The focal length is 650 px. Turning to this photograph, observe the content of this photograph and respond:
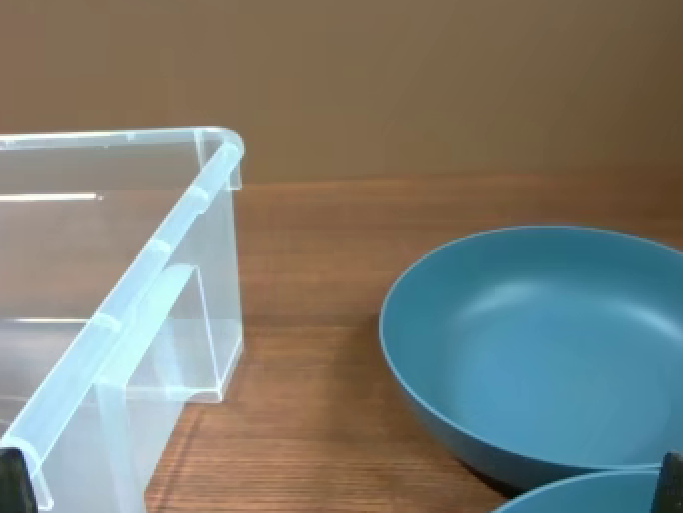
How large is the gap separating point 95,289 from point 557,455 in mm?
305

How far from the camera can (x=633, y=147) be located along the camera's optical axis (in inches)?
23.15

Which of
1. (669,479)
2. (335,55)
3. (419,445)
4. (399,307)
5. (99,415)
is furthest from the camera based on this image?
(335,55)

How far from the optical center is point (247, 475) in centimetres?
32.8

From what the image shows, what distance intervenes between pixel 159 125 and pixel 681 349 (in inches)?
18.74

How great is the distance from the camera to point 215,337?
0.36 metres

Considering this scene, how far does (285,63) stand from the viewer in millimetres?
574

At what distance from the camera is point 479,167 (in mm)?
610

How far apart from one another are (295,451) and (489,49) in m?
0.38

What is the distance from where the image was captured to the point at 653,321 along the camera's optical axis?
0.39m

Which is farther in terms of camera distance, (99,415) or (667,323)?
(667,323)

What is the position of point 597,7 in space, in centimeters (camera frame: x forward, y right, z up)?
(52.7, 21.3, 20.7)

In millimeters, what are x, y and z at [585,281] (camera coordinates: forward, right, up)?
(416, 158, -16)

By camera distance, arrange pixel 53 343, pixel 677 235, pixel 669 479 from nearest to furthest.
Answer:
1. pixel 669 479
2. pixel 53 343
3. pixel 677 235

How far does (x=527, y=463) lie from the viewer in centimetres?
27.0

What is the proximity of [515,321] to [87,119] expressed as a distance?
44.2 centimetres

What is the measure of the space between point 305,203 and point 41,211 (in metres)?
0.24

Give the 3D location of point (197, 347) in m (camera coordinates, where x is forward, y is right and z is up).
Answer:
(0.345, -0.076, -0.048)

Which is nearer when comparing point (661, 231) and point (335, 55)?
point (661, 231)

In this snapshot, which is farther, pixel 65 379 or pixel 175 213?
pixel 175 213

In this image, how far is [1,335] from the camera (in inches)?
17.55

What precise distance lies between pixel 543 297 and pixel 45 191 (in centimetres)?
32.2

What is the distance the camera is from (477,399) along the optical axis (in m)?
0.36
